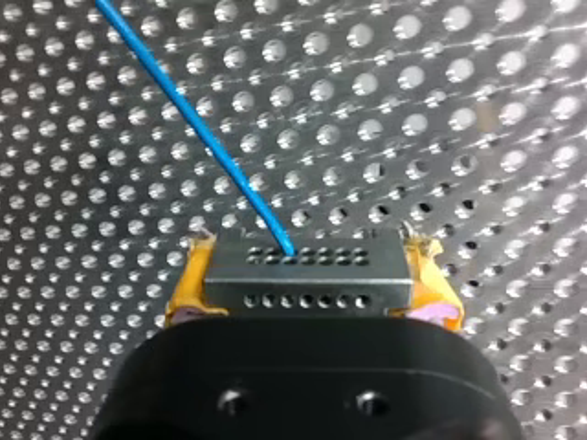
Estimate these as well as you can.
Q1. From where this photo was taken, how far away is the connector near <305, 275>? Roughly is fine.
A1. 11 cm

Q2. In terms of depth, which comes first from the camera: the spot at <116, 341> or the spot at <431, 87>?
A2. the spot at <431, 87>

Q3. Between the connector near <305, 275> and the spot at <384, 81>, what's the distance? Roughly is fine.
A3. 15 cm

Q4. From where this photo was taken, how far away is the spot at <556, 32>? Roughly is fine.
A4. 21 cm

